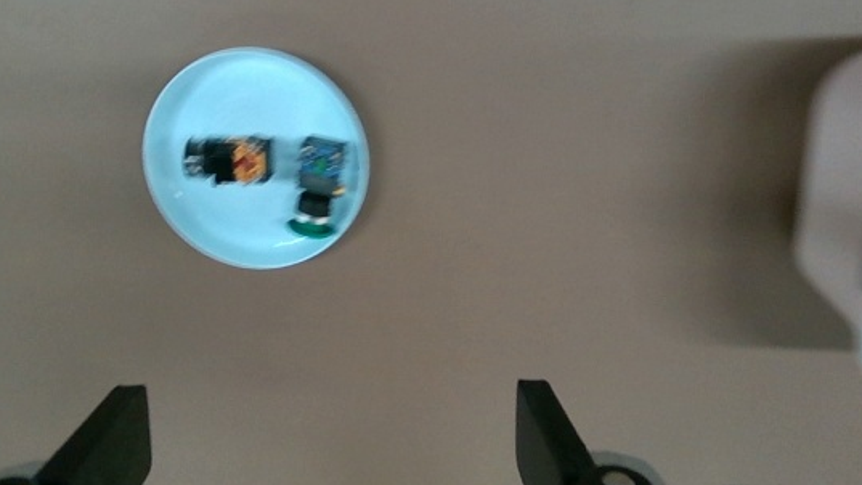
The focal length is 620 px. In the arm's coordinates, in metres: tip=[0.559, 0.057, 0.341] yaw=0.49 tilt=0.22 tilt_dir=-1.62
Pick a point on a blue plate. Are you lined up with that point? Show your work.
Blue plate: at (239, 92)
Where the gripper would land: (413, 116)
Gap right in the picture ≈ -0.140 m
Gap up in the picture ≈ 0.020 m
Picture right, in the arm's axes = (cos(yaw), sin(yaw)) = (cos(0.49), sin(0.49)) = (0.882, 0.471)
Picture up, in the arm's axes = (-sin(yaw), cos(yaw)) = (-0.471, 0.882)
Move = gap right × picture right + gap up × picture up = -0.140 × (0.882, 0.471) + 0.020 × (-0.471, 0.882) = (-0.133, -0.048) m
Target = tip + move = (0.559, 0.057) + (-0.133, -0.048) = (0.426, 0.009) m
Length of the move = √((-0.133)² + (-0.048)²) = 0.141 m
Lined up (within 0.02 m)? 0.141 ≥ 0.02, so no
